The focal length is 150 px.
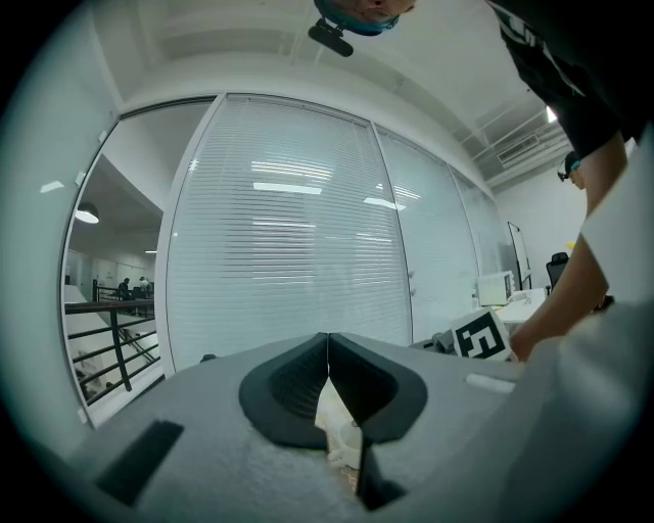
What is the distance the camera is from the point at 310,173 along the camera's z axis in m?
0.695

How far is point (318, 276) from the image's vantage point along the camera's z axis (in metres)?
0.617

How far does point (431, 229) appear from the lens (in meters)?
0.948

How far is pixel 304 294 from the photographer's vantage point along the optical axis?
0.584 meters

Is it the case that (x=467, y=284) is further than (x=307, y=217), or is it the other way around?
(x=467, y=284)

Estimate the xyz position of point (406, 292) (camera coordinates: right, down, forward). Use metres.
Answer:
(0.421, 0.176, 0.765)

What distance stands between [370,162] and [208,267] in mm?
1017

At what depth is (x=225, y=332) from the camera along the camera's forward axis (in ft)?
1.508

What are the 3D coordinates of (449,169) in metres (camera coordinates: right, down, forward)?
(1.367, -1.026, 1.319)

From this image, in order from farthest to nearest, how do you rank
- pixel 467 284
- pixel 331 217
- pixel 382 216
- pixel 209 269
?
pixel 467 284 > pixel 382 216 > pixel 331 217 > pixel 209 269

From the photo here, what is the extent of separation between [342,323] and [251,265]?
430mm

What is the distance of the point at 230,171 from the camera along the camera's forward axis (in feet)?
1.831

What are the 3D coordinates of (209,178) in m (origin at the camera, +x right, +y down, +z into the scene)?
(-0.502, -0.350, 0.519)

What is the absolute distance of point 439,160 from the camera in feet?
4.180

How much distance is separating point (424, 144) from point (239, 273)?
1936 mm

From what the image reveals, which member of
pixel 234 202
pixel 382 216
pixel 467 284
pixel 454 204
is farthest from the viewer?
pixel 454 204

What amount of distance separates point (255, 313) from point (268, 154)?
2.338 ft

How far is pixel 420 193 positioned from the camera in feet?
3.214

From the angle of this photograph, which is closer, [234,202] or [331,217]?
[234,202]

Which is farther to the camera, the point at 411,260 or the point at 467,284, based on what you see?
the point at 467,284

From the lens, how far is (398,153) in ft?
3.245

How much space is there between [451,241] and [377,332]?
0.960m

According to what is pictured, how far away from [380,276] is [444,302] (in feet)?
1.952
